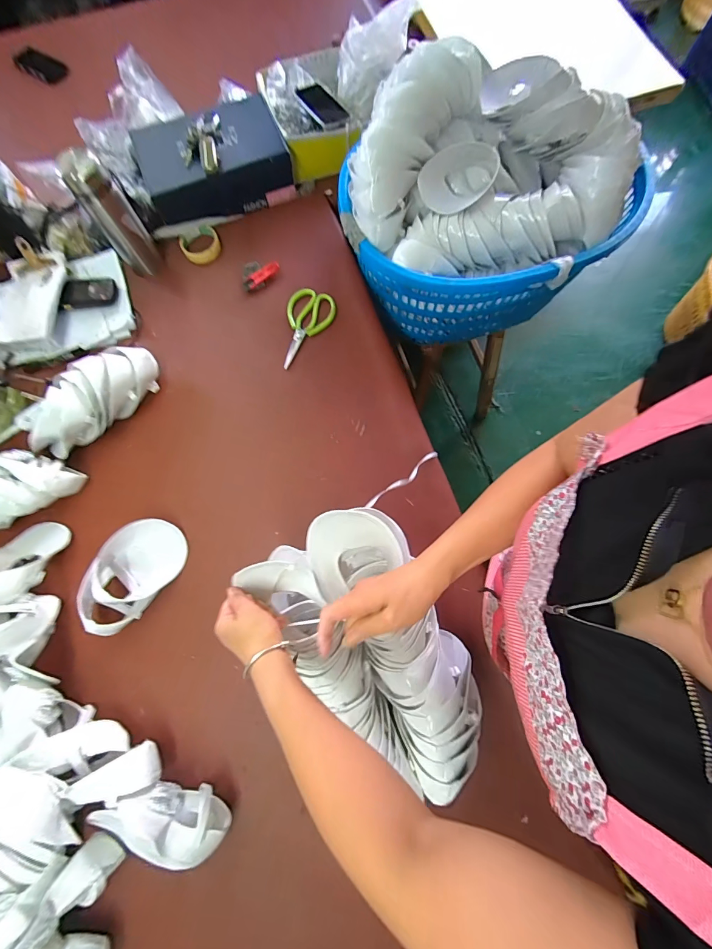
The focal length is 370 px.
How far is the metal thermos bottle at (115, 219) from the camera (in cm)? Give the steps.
Edges: (66, 150), (152, 276)
Real span ≈ 31.1 cm
Apparent span = √((152 − 66)² + (276 − 150)²) = 153 px
Distance = focal length × real span / apparent span = 370 × 31.1 / 153 = 75.2 cm
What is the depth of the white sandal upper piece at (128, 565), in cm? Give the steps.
Edges: (176, 526), (83, 628)
Real span ≈ 24.3 cm
Apparent span = √((176 − 83)² + (628 − 526)²) = 138 px
Distance = focal length × real span / apparent span = 370 × 24.3 / 138 = 65.2 cm
